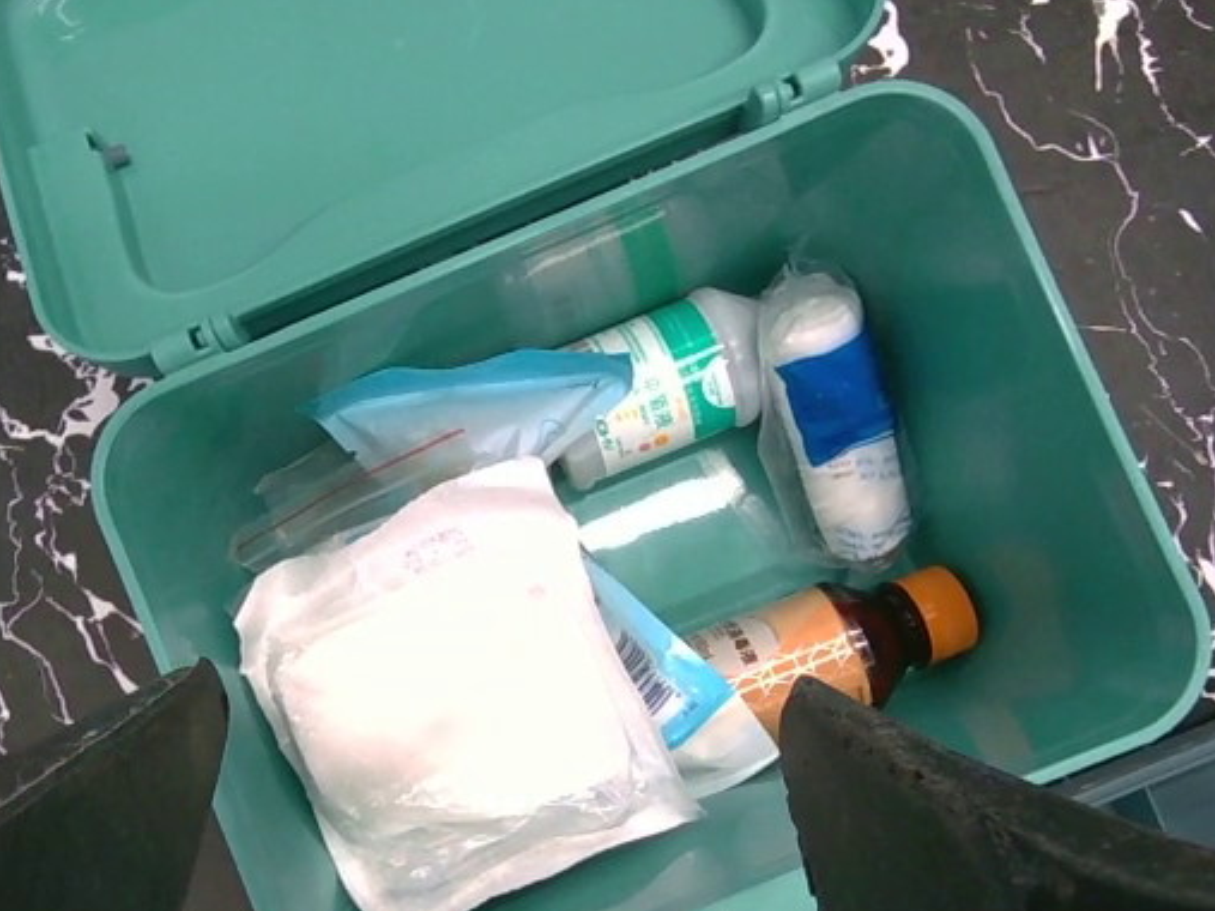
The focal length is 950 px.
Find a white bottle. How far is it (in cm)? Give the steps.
Pixel: (672, 384)
Edge pixels: (633, 319), (686, 448)
Size in the image = sqrt((686 - 633)**2 + (448 - 319)**2) = 139 px
Actual size ~ 4.3 cm
Depth = focal length * actual size / size in the image = 950 * 4.3 / 139 = 29.4 cm
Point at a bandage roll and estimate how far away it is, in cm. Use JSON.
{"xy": [835, 420], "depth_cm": 27.6}
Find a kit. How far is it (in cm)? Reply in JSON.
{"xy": [154, 516], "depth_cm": 22.3}
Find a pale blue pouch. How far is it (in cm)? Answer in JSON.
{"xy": [478, 411], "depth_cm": 24.2}
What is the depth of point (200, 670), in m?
0.141
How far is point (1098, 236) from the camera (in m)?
0.327
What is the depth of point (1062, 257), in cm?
32.7
